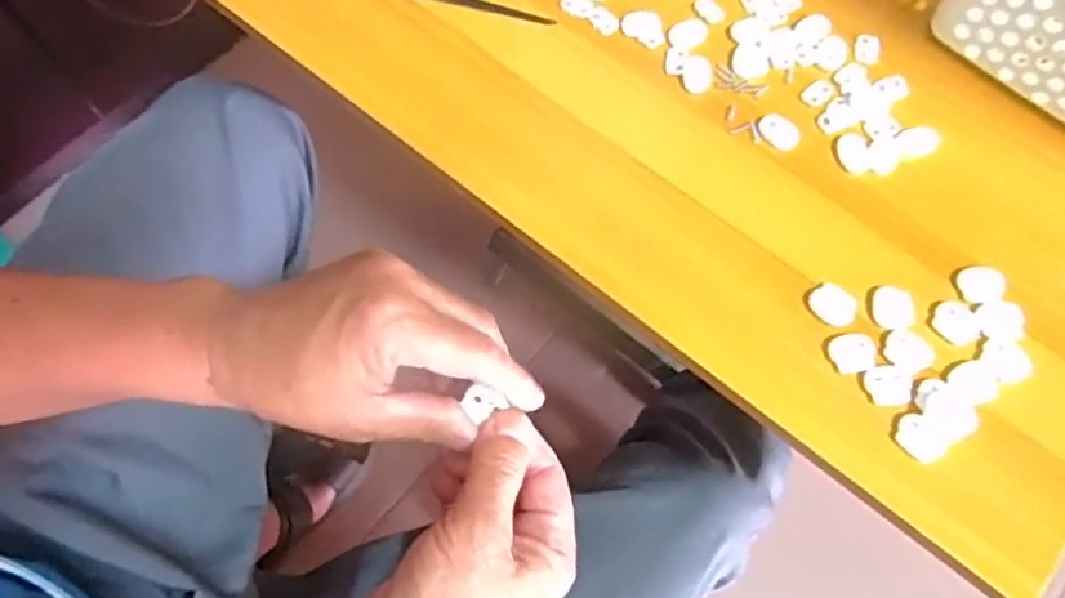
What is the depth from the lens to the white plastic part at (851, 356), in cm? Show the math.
Edges: (826, 354), (877, 354)
Actual size across the view ≈ 2.6 cm
Size in pixels = 877 − 826 = 51 px
Focal length ≈ 770 px
Depth = focal length × actual size / size in pixels = 770 × 2.6 / 51 = 39.3 cm
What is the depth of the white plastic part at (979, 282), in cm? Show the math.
Edges: (953, 283), (1006, 283)
Actual size across the view ≈ 2.8 cm
Size in pixels = 1006 − 953 = 53 px
Depth = focal length × actual size / size in pixels = 770 × 2.8 / 53 = 40.7 cm
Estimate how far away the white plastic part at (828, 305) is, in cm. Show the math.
Edges: (807, 292), (853, 321)
Actual size across the view ≈ 2.8 cm
Size in pixels = √((853 − 807)² + (321 − 292)²) = 54 px
Depth = focal length × actual size / size in pixels = 770 × 2.8 / 54 = 39.9 cm
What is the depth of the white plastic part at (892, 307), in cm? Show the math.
Edges: (869, 307), (915, 307)
Actual size across the view ≈ 2.4 cm
Size in pixels = 915 − 869 = 46 px
Depth = focal length × actual size / size in pixels = 770 × 2.4 / 46 = 40.2 cm
